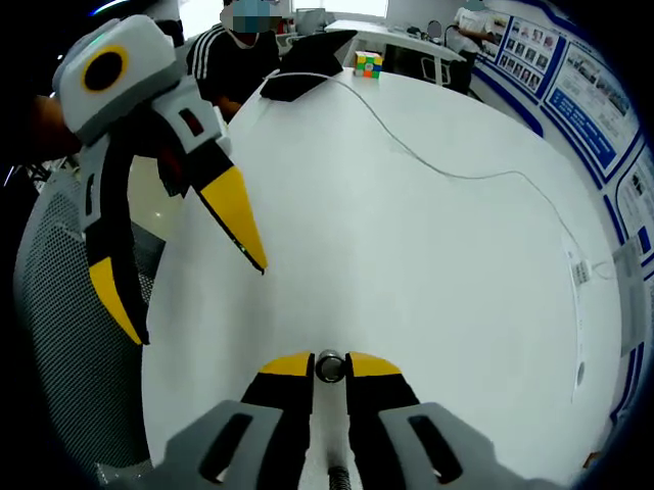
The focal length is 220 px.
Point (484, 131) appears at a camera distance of thirty centimetres.
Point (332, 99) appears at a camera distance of thirty centimetres.
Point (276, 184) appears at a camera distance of twenty-one centimetres.
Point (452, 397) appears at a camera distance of thirteen centimetres.
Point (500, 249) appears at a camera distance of nineteen centimetres.
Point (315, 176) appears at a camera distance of twenty-two centimetres.
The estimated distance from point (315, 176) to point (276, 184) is four centimetres.
